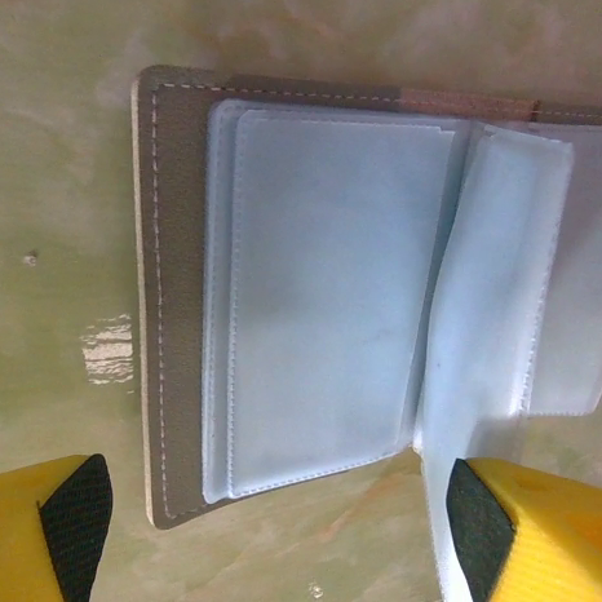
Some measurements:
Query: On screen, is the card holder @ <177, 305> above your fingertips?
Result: Yes.
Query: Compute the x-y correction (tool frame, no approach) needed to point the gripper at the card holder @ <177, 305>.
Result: Left by 2.2 cm, then up by 1.8 cm.
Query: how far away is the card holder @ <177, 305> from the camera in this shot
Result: 10.6 cm.
